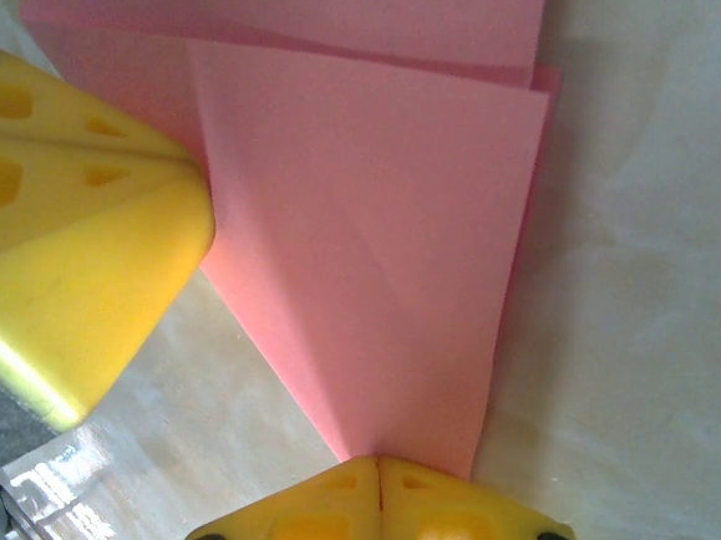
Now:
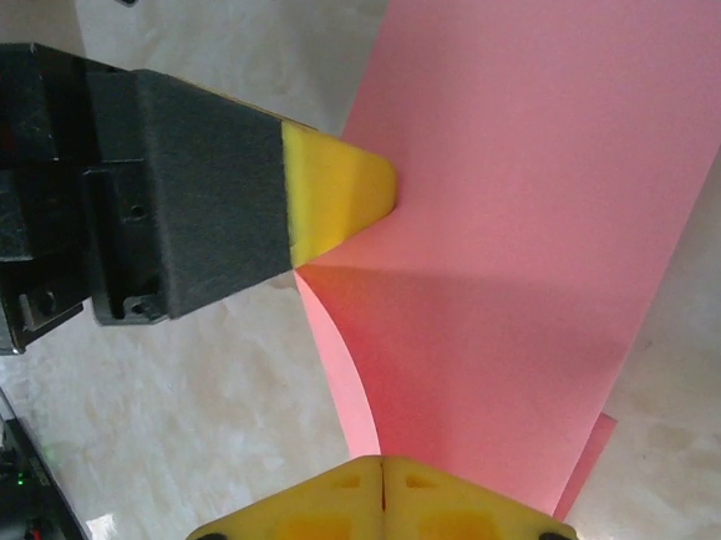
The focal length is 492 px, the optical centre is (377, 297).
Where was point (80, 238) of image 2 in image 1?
out of view
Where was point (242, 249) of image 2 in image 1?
moved
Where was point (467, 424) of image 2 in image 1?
[461, 324]
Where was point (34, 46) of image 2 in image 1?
moved
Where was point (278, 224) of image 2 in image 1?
moved
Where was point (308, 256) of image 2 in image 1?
moved
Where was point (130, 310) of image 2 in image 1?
moved
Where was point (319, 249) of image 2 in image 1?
moved
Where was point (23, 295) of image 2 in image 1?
moved
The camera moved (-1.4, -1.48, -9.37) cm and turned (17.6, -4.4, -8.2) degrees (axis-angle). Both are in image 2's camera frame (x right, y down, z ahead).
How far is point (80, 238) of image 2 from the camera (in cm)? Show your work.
Match in image 1: out of view, so can't triangulate
Estimated depth ~ 11.8 cm
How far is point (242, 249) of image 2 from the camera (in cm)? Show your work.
Match in image 1: it moved, so can't triangulate
Estimated depth ~ 12.1 cm
